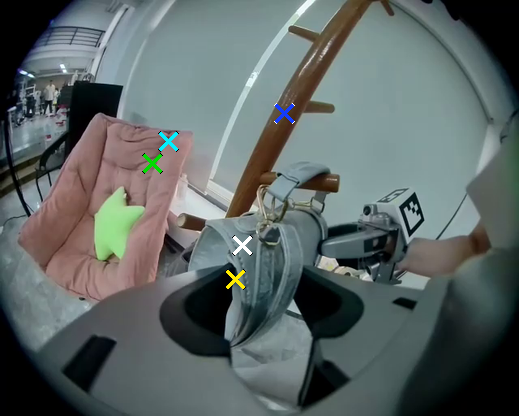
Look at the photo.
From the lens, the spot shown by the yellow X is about 3.1 inches away.
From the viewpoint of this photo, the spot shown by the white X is 3.1 inches away.
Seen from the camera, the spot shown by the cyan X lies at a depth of 19.2 inches.
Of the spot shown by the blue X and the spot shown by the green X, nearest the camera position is the spot shown by the blue X.
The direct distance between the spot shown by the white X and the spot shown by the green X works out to 28.1 inches.
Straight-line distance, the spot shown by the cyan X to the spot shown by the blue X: 25.8 inches.
